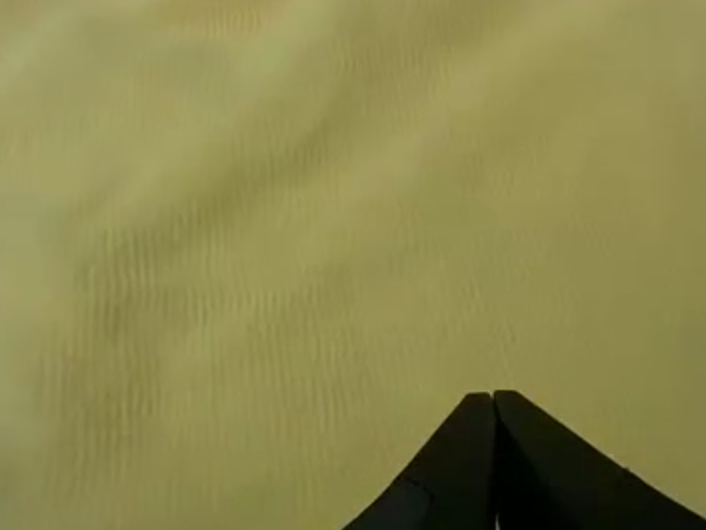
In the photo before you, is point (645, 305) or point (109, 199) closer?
point (645, 305)

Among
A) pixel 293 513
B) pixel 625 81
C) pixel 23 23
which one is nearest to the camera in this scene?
pixel 293 513

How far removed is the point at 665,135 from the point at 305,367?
111 millimetres

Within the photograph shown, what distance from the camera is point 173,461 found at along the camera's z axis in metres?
0.137

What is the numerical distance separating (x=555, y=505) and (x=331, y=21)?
16.4 centimetres

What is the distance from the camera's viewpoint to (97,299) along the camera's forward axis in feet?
0.512

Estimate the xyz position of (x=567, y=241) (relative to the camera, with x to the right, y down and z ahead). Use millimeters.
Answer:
(52, -6, 152)

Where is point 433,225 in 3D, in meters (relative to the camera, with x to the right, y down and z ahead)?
(0.020, -0.010, 0.158)

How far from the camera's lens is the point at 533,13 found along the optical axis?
0.190 meters

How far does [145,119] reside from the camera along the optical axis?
183 millimetres

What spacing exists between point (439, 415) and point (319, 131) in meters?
0.083

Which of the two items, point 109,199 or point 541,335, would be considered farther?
point 109,199

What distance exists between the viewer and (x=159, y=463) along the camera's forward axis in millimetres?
137

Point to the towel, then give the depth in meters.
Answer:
(381, 203), 0.162 meters

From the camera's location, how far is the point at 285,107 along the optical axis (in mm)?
180

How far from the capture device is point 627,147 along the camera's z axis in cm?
16.4

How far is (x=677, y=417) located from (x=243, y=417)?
0.300 ft

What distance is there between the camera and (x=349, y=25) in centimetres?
19.3
